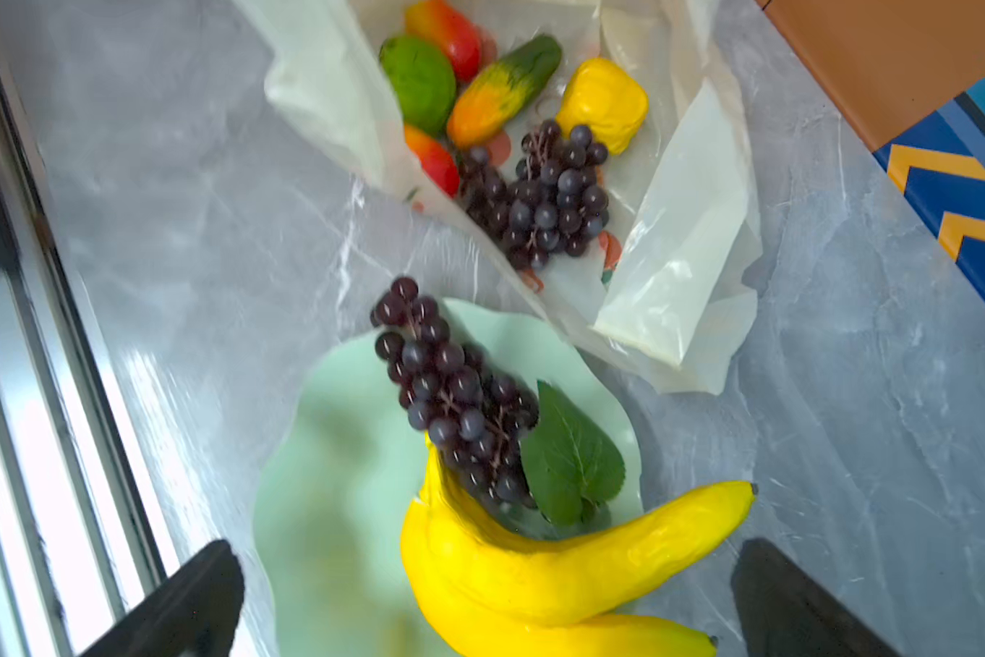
the bananas near (567, 580) left-right offset relative to the gripper: 3.9 cm to the right
the bananas near (567, 580) vertical misalignment, end effector frame: 14.5 cm down
the bananas near (567, 580) forward offset from the jaw tips along the gripper's axis: 9.3 cm
